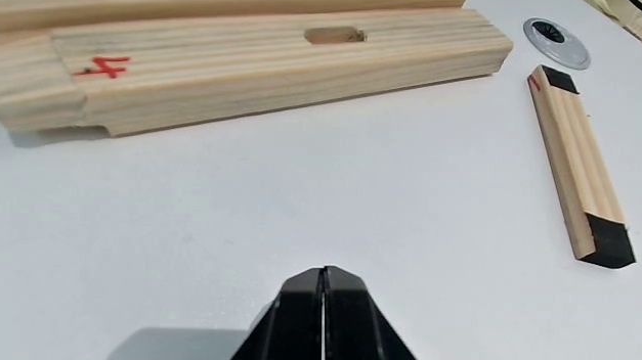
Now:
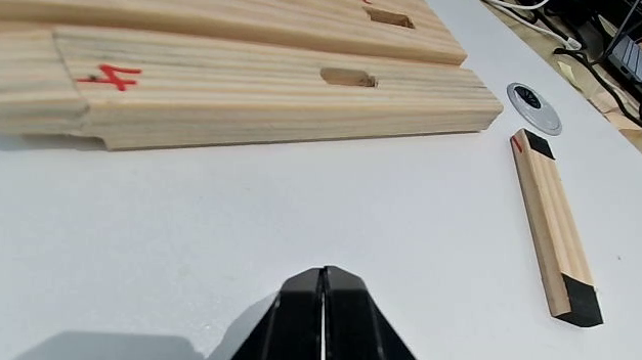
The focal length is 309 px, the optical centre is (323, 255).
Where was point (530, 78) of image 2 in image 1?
[553, 12]
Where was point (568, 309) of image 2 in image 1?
[593, 249]
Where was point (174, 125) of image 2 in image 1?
[166, 105]
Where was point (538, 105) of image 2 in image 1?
[561, 39]
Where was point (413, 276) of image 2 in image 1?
[415, 229]
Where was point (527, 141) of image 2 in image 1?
[546, 78]
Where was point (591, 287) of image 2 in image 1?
[621, 225]
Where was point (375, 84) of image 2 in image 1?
[364, 38]
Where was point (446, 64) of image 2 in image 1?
[445, 7]
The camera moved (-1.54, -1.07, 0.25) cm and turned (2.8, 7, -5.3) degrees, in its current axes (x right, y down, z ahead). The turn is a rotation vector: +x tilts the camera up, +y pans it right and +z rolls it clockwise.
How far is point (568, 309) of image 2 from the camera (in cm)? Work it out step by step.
In image 1: (593, 249)
Lens distortion: small
Corrected for the turn = (593, 249) rotated by (-2.8, -7, 5.3) degrees = (532, 285)
Shift in x = 532 − 568 = -36 px
Pixels from centre = 532 − 323 = 209 px
Depth = (focal length × move right − pixels from centre × move ahead) ÷ shift = (309 × (-1.54) − 209 × 0.25) ÷ (-36) = (-475.86 − 52.25) ÷ (-36) = -528.11 ÷ (-36) = 14.7 cm
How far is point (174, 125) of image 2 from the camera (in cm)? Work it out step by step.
In image 1: (166, 105)
Lens distortion: small
Corrected for the turn = (166, 105) rotated by (-2.8, -7, 5.3) degrees = (135, 97)
Shift in x = 135 − 174 = -39 px
Pixels from centre = 135 − 323 = -188 px
Depth = (focal length × move right − pixels from centre × move ahead) ÷ shift = (309 × (-1.54) − (-188) × 0.25) ÷ (-39) = (-475.86 − (-47)) ÷ (-39) = -428.86 ÷ (-39) = 11.0 cm
